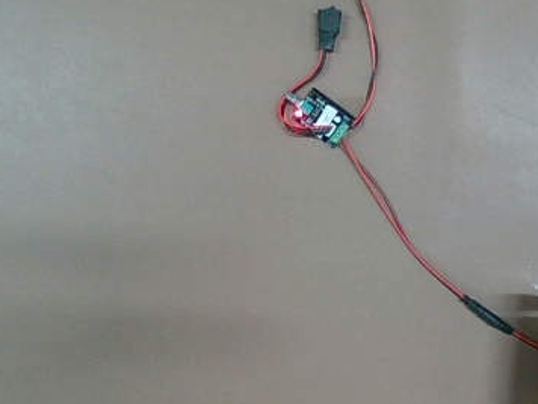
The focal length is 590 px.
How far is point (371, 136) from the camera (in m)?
0.555
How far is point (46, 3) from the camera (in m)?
0.538
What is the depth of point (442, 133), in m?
0.555
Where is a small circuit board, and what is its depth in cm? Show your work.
Pixel: (324, 115)
Edge pixels: (302, 100), (345, 136)
Apparent size = √((345 - 302)² + (136 - 100)²) = 56 px
Real size ≈ 5.2 cm
Distance from the camera = focal length · real size / apparent size = 590 · 5.2 / 56 = 54.8 cm
